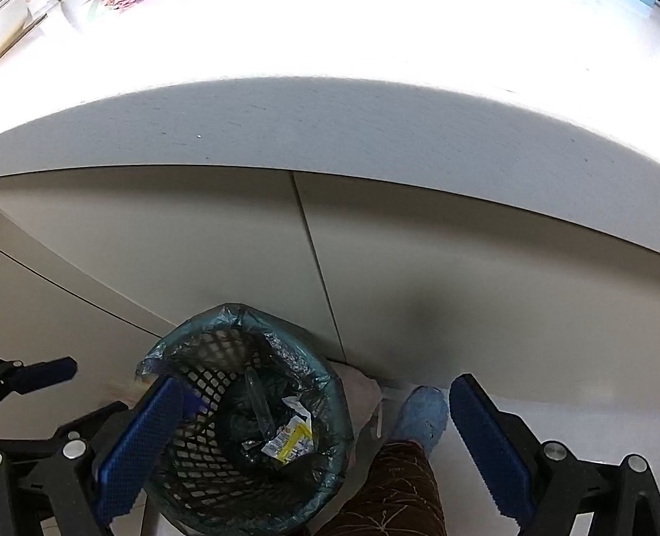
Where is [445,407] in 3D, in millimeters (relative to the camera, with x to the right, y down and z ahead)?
(290, 340, 755)

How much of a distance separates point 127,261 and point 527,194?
15.17 inches

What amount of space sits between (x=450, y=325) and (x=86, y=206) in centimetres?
31.8

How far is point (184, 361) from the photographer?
16.09 inches

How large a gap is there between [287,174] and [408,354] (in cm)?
34.9

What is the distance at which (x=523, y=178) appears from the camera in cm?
8.1

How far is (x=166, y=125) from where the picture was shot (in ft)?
0.31

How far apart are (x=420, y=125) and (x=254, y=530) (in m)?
0.40

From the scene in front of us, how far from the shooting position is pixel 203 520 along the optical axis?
0.965 feet

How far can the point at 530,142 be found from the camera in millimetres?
70

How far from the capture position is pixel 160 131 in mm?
97

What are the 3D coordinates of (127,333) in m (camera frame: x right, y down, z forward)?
(-0.416, 0.132, 0.600)

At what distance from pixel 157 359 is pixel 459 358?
1.238ft

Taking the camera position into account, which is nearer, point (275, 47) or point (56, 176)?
point (275, 47)

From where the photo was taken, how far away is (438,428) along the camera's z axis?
0.72 m

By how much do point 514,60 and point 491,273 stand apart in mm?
125

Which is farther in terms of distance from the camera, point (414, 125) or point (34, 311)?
point (34, 311)

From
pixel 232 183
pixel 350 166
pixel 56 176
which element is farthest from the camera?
pixel 56 176

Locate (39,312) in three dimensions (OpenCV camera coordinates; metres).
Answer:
(-0.444, 0.061, 0.375)

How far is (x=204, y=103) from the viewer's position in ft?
0.28

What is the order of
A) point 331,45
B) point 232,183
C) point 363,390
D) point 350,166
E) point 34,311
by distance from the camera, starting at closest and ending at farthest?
point 331,45 < point 350,166 < point 232,183 < point 34,311 < point 363,390

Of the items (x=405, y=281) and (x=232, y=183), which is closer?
(x=232, y=183)

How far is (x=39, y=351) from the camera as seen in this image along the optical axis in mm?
373
